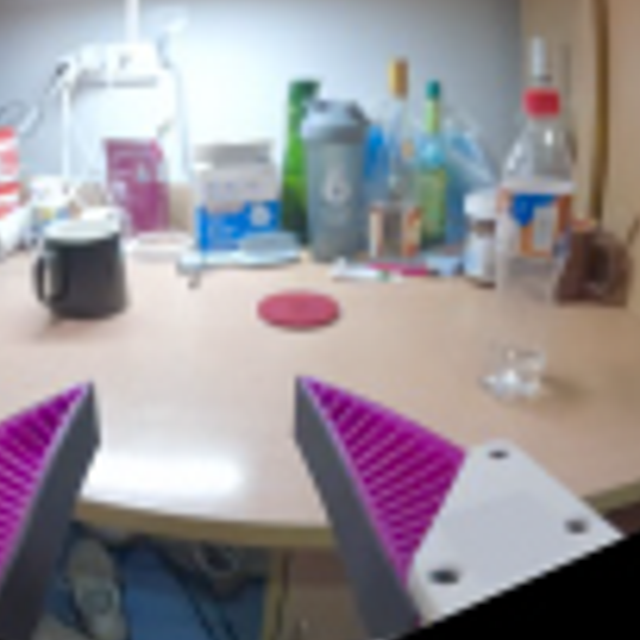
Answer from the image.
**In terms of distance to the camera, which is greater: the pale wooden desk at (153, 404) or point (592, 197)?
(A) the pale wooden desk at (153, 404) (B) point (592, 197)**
(B) point (592, 197)

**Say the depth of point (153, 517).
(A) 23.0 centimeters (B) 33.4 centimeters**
(B) 33.4 centimeters

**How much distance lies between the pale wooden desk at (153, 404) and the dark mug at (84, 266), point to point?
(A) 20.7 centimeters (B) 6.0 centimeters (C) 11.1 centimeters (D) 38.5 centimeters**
(A) 20.7 centimeters

